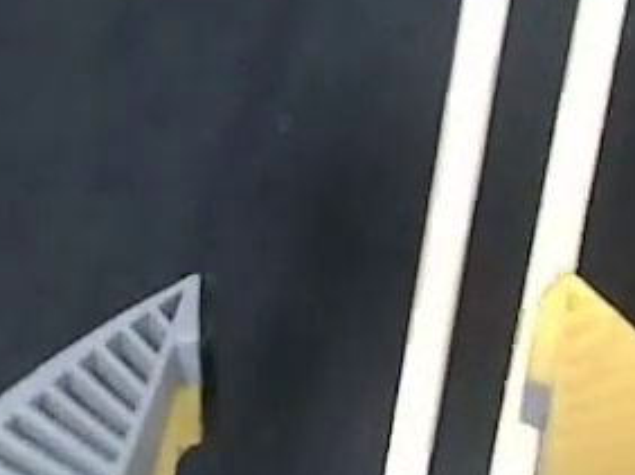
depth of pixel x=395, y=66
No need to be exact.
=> About 14 cm.
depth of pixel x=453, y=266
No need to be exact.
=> About 15 cm.
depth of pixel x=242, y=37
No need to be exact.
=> About 14 cm.
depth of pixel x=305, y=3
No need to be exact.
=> About 14 cm.
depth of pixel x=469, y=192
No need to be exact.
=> About 14 cm.
